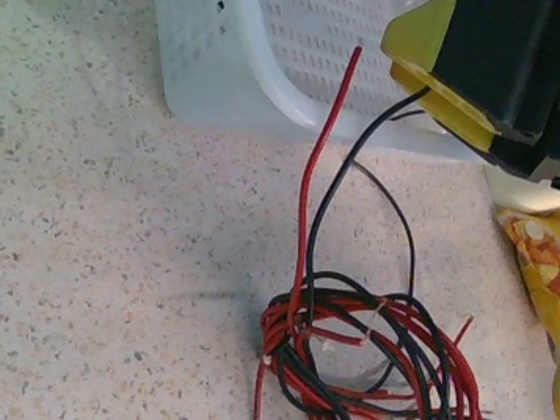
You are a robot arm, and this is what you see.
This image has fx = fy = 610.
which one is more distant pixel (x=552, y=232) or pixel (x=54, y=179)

Between pixel (x=552, y=232) and pixel (x=54, y=179), the more distant from the lens is pixel (x=552, y=232).

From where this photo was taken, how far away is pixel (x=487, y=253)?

From the viewpoint of this photo, pixel (x=487, y=253) is 22.6 in away.

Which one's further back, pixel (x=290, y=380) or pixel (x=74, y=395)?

Ranking pixel (x=290, y=380) and pixel (x=74, y=395) by depth, the farther comes out as pixel (x=290, y=380).

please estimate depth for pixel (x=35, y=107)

The camera depth at pixel (x=35, y=107) is 10.6 in.

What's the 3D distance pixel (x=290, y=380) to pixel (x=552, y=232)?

The distance of pixel (x=290, y=380) from pixel (x=552, y=232) is about 15.1 in.

